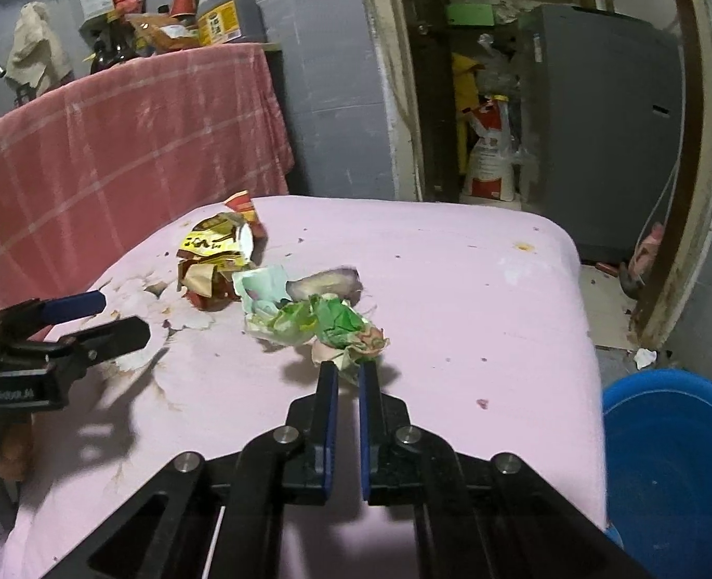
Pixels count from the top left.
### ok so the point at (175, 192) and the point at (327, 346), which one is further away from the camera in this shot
point at (175, 192)

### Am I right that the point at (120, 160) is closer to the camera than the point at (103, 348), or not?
No.

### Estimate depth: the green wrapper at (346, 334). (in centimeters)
12.2

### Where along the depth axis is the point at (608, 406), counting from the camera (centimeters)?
19.0

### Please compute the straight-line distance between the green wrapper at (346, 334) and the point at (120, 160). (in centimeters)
39.1

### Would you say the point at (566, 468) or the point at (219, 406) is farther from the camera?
point at (219, 406)

